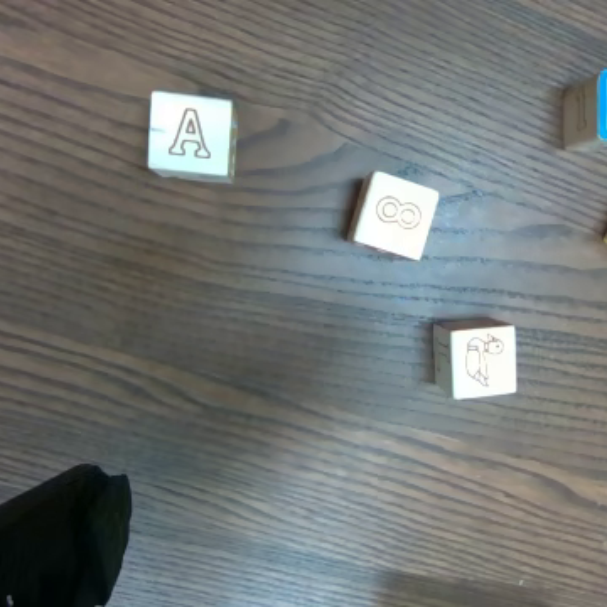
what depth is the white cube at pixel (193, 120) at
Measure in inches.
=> 8 inches
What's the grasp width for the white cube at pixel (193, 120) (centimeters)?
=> 3 centimeters
